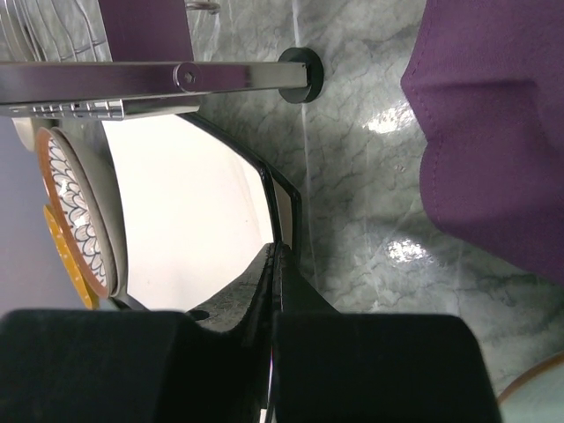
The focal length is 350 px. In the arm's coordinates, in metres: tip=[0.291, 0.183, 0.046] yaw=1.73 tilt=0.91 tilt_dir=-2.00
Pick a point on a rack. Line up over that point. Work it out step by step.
Rack: at (102, 72)
Where the gripper would land: (330, 227)
Offset right in the image ≈ -0.007 m
Offset up in the image ≈ 0.074 m
Image right, in the arm's axes = (cos(yaw), sin(yaw)) = (cos(1.73), sin(1.73)) = (-0.159, 0.987)
Image up, in the arm's axes = (-sin(yaw), cos(yaw)) = (-0.987, -0.159)
Move = offset right × image right + offset up × image up = -0.007 × (-0.159, 0.987) + 0.074 × (-0.987, -0.159) = (-0.072, -0.019) m
Goal = tip + move = (0.291, 0.183) + (-0.072, -0.019) = (0.219, 0.164) m
Distance to move = √((-0.072)² + (-0.019)²) = 0.074 m
Lined up already (within 0.02 m)? 0.074 ≥ 0.02, so no
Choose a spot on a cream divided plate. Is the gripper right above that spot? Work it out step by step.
Cream divided plate: at (198, 215)
Where the gripper would land: (330, 227)
Offset right in the image ≈ -0.100 m
Offset up in the image ≈ -0.021 m, after correcting for the viewing angle (in raw pixels, the point is above the landing spot)
Image right, in the arm's axes = (cos(yaw), sin(yaw)) = (cos(1.73), sin(1.73)) = (-0.159, 0.987)
Image up, in the arm's axes = (-sin(yaw), cos(yaw)) = (-0.987, -0.159)
Move = offset right × image right + offset up × image up = -0.100 × (-0.159, 0.987) + (-0.021) × (-0.987, -0.159) = (0.037, -0.095) m
Goal = tip + move = (0.291, 0.183) + (0.037, -0.095) = (0.328, 0.088) m
Distance to move = √(0.037² + (-0.095)²) = 0.102 m
Lined up (within 0.02 m)? 0.102 ≥ 0.02, so no
